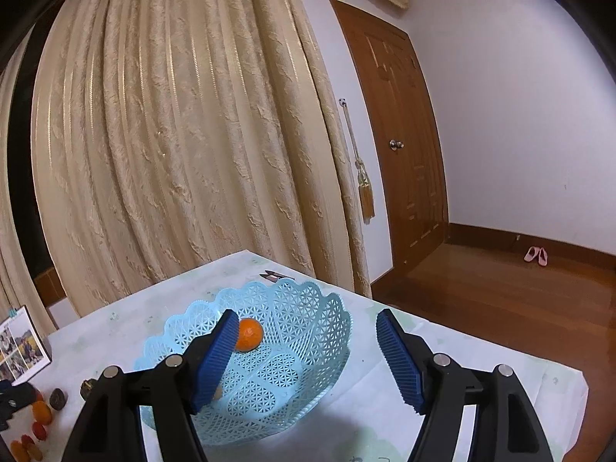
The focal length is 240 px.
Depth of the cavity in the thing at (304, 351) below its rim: 52 millimetres
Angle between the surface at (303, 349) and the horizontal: 31°
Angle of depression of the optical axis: 16°
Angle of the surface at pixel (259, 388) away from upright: 89°
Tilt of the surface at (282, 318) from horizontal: 44°
